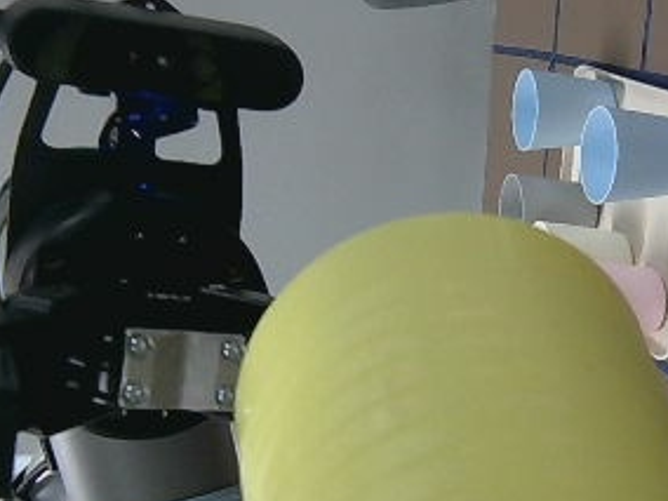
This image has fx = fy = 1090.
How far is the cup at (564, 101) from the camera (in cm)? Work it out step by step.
Physical size ~ 6.5 cm
Edge pixels: (564, 76), (564, 147)
Apparent size = 147 - 76 = 71 px
Depth = focal length * physical size / apparent size = 1090 * 6.5 / 71 = 99.8 cm
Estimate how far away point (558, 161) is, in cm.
118.0
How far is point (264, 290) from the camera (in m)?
0.337
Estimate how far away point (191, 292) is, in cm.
31.7
